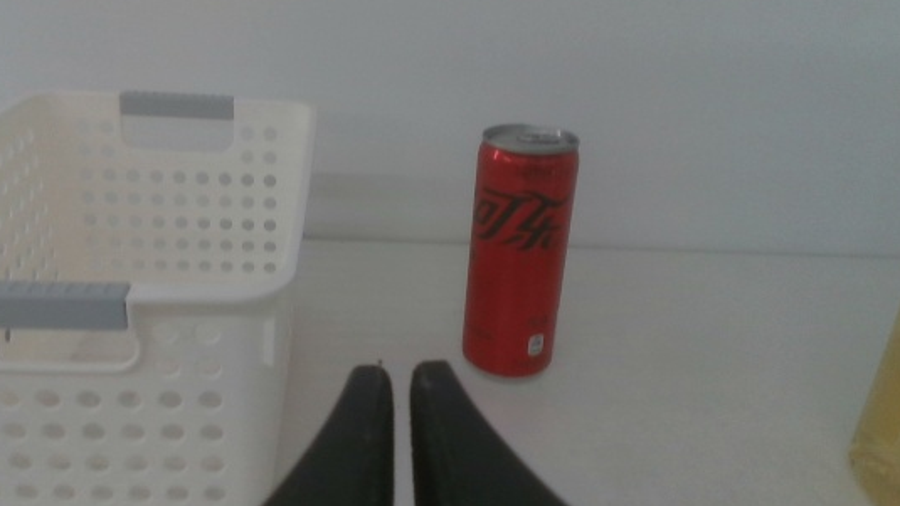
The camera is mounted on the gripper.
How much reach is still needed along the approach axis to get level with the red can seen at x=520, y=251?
28.7 cm.

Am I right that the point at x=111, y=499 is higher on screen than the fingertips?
No.

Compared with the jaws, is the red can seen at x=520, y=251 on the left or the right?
Right.

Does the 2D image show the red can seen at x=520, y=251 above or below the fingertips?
Above.

